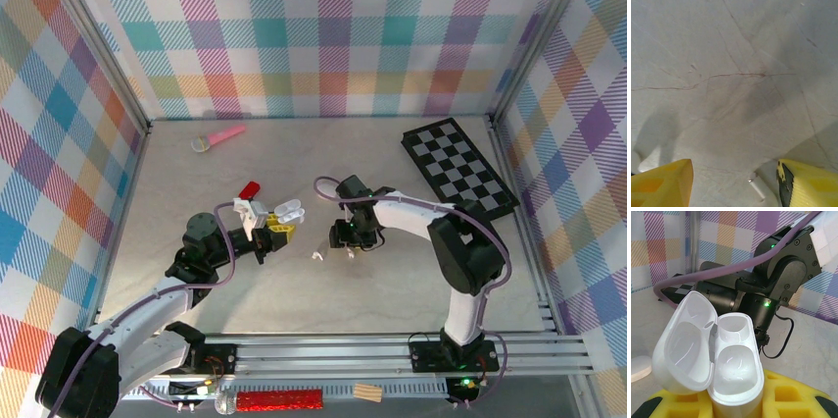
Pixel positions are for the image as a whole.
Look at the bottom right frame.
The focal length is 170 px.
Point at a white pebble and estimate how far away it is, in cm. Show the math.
Location: (634, 368)
Endpoints: (631, 358), (639, 379)
Apparent size = √((639 - 631)² + (379 - 358)²) = 22 px
True size ≈ 4.4 cm
Depth = focal length × true size / apparent size = 170 × 4.4 / 22 = 34.0 cm
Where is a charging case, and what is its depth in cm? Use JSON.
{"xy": [730, 375], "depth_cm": 6.7}
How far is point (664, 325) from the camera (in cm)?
47.5
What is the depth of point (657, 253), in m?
0.679
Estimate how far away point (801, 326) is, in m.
0.589
